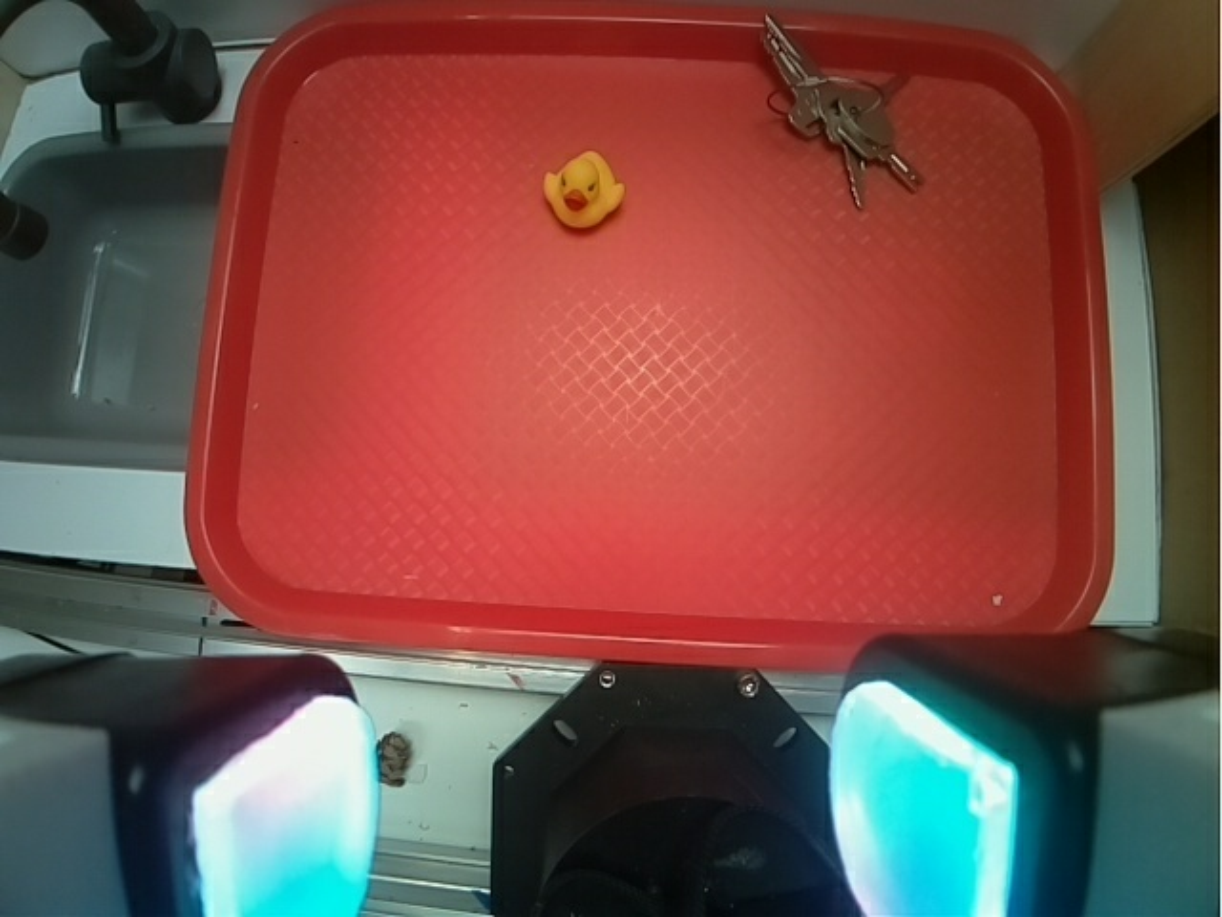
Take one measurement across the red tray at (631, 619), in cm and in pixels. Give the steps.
Actual size ≈ 40.7 cm
Opposite edges: (209, 309), (1107, 357)
Size in pixels = sqrt((1107 - 209)^2 + (357 - 309)^2) = 899 px
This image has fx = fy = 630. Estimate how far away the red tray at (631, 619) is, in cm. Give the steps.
Distance = focal length * actual size / size in pixels = 630 * 40.7 / 899 = 28.5 cm
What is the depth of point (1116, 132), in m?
0.26
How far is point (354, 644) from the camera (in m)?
0.28
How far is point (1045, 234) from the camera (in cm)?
27.9
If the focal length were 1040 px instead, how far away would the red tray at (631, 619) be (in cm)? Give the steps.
Distance = focal length * actual size / size in pixels = 1040 * 40.7 / 899 = 47.1 cm
